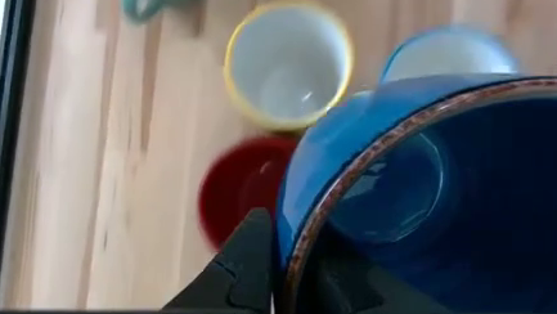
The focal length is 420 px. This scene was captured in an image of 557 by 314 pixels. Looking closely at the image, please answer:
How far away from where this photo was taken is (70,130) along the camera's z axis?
39.5 cm

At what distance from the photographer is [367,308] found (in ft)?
0.20

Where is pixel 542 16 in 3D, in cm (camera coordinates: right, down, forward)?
(22.3, -12.0, 36.8)

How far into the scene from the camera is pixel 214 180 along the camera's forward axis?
0.906 feet

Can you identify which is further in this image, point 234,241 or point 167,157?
point 167,157

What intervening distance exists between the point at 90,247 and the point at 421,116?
382 mm

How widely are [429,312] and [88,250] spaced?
1.269ft

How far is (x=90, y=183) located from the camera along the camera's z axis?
0.39 metres

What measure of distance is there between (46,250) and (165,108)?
180 mm

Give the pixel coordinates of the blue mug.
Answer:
[476,197]

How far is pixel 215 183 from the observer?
278 millimetres

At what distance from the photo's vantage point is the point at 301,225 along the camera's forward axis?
77 millimetres

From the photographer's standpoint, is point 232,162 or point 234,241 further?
point 232,162

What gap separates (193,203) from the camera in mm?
379

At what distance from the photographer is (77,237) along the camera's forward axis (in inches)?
15.16

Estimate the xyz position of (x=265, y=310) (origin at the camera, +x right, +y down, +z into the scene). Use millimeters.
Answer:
(-2, 22, 60)

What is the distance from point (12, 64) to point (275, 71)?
0.27 metres

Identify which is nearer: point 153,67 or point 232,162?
point 232,162
